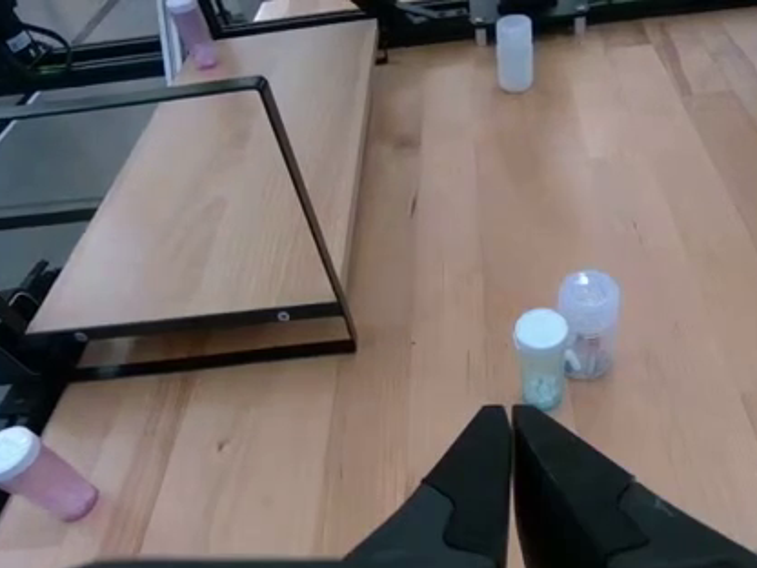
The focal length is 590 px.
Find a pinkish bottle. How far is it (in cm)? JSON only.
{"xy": [206, 60], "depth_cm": 59.2}
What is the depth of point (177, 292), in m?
0.372
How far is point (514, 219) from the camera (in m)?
0.450
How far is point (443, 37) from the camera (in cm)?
66.0
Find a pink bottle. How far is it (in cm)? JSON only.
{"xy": [20, 465], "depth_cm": 28.3}
